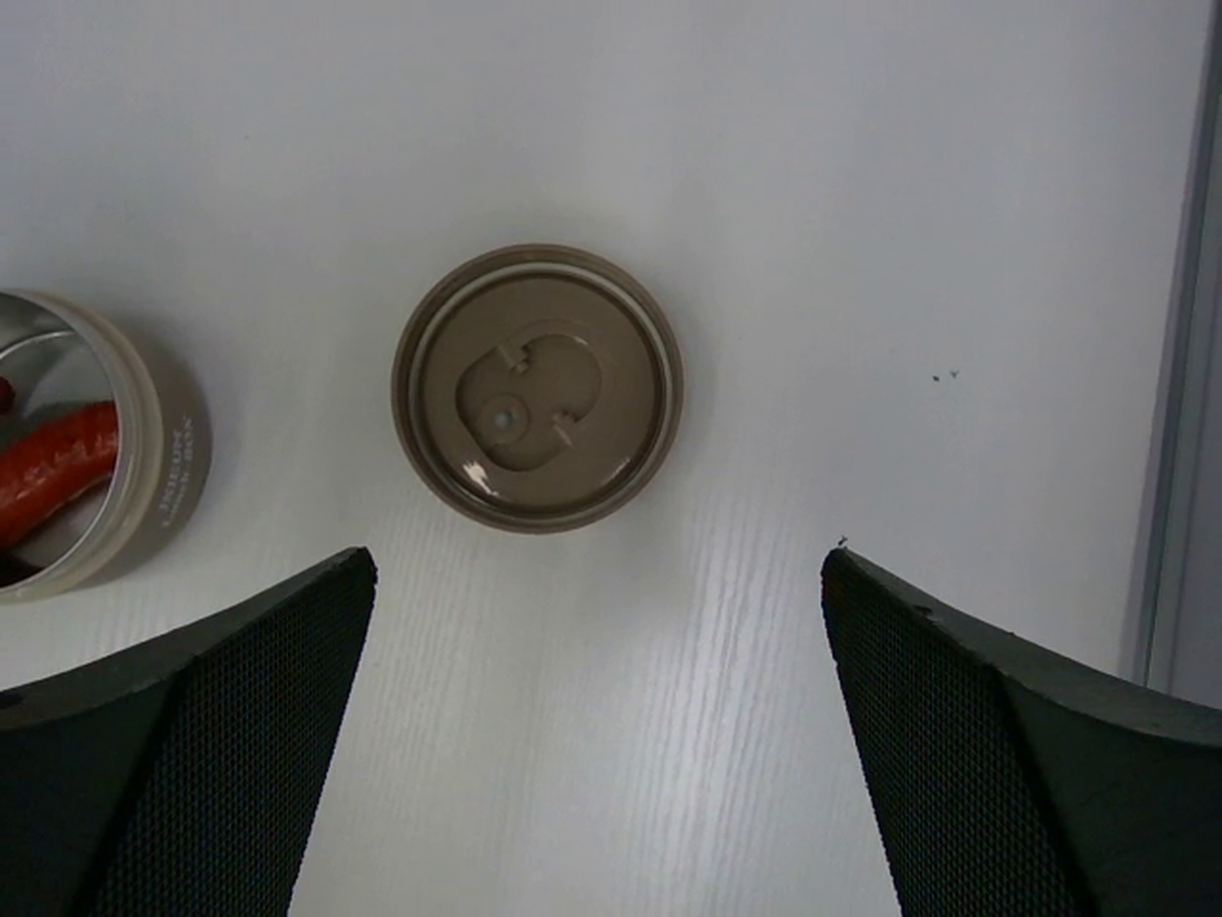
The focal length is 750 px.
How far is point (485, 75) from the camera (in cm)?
32.5
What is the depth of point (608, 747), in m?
0.308
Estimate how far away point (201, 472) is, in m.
0.311
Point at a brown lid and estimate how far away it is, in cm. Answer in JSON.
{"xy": [537, 386], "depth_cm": 31.2}
